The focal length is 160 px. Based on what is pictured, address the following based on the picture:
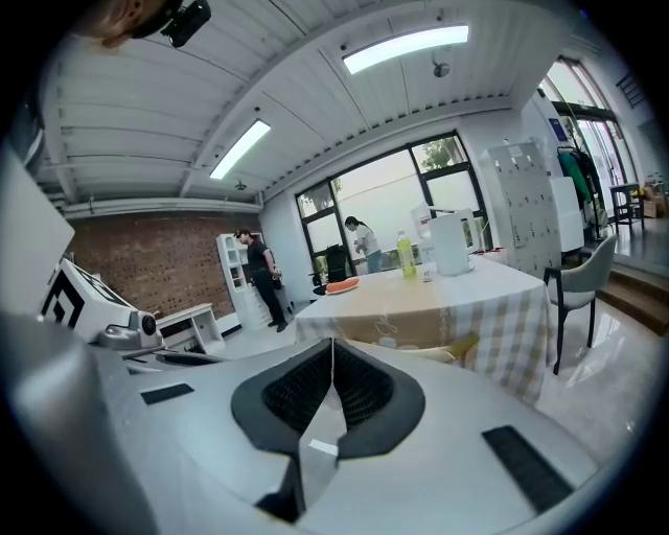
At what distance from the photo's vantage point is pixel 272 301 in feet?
8.17

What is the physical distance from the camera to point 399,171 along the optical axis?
254.5cm

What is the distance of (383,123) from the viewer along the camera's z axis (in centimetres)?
209.5

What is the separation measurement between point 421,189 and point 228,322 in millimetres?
4428

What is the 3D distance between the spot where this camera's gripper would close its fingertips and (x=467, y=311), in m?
0.41

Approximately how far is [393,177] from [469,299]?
9.709 ft

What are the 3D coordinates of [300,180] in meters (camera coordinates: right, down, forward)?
(-0.763, -1.843, 3.165)

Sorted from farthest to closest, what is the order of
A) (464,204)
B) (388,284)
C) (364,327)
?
1. (464,204)
2. (388,284)
3. (364,327)

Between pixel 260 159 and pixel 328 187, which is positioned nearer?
pixel 260 159

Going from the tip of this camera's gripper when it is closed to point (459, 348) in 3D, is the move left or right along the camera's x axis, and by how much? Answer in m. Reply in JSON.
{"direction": "right", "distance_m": 0.331}

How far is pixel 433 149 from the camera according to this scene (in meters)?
2.16

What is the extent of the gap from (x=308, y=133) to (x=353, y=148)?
840mm

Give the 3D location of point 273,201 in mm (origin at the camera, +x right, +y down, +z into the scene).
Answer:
(-1513, -1544, 3545)

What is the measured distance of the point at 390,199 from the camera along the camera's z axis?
273.1 cm

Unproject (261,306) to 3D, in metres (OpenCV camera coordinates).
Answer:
(-1.430, 0.823, 2.845)

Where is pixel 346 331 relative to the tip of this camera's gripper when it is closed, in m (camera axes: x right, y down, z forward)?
(0.043, 0.167, 0.382)

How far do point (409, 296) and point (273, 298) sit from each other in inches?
95.43

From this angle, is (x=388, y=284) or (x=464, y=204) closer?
(x=388, y=284)

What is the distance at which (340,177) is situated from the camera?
10.094 feet

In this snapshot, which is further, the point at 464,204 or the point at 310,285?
the point at 310,285

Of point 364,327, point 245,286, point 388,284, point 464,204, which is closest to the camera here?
point 364,327

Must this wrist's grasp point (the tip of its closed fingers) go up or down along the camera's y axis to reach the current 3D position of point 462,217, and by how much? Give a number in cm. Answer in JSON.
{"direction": "up", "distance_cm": 23.7}

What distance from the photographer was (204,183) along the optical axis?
7.310ft

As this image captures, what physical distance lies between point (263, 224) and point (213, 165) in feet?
6.40

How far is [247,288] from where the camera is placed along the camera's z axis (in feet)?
9.07

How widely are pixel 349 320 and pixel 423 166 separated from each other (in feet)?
10.04

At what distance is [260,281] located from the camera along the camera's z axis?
2.38m
